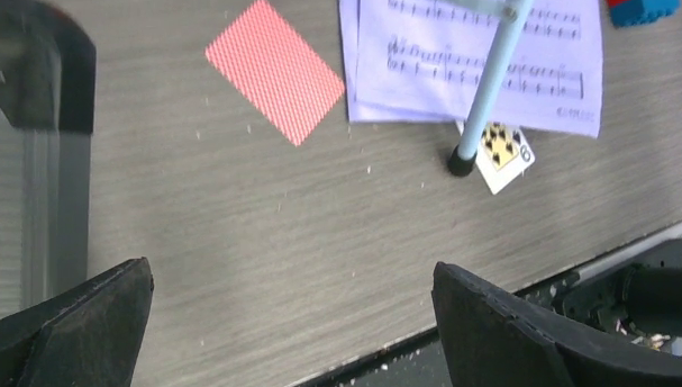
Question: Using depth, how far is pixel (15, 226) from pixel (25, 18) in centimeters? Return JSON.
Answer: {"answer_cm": 7.2}

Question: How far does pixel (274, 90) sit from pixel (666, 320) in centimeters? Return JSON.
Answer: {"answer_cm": 38.3}

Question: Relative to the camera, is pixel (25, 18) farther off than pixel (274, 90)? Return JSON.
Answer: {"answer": false}

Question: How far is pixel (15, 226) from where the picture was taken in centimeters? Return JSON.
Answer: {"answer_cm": 15.7}

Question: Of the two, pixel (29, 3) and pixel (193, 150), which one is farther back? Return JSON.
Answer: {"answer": "pixel (193, 150)"}

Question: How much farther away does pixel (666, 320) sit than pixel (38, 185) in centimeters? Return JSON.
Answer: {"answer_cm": 27.2}

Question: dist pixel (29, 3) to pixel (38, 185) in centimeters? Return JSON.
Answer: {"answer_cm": 6.4}

